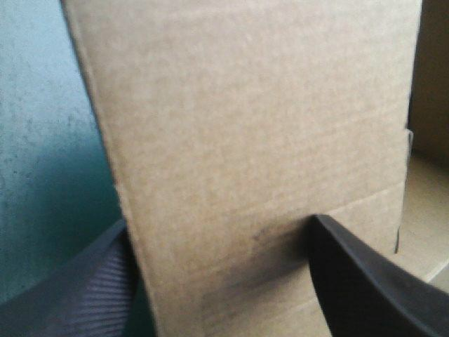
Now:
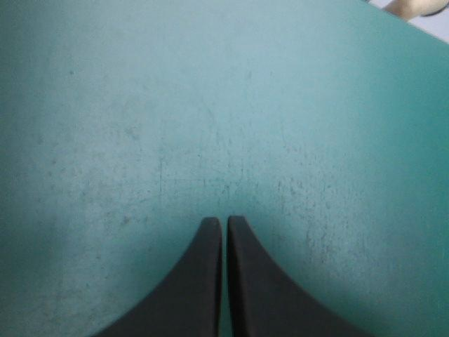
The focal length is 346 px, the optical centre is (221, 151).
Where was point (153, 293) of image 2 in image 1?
on the gripper
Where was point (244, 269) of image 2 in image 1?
on the gripper
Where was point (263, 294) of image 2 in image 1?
on the gripper
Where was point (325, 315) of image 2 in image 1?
on the gripper
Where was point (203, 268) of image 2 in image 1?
on the gripper
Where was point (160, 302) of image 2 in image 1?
on the gripper
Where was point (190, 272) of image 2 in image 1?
on the gripper
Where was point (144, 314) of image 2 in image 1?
on the gripper
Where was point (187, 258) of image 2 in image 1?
on the gripper
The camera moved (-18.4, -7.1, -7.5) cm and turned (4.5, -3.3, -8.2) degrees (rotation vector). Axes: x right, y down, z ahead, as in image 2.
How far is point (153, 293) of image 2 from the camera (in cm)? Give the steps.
Same point in image 1: it moves with the camera, so can't triangulate
Depth ≈ 7.4 cm
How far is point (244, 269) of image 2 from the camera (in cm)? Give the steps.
Same point in image 1: it moves with the camera, so can't triangulate
Depth ≈ 8.3 cm
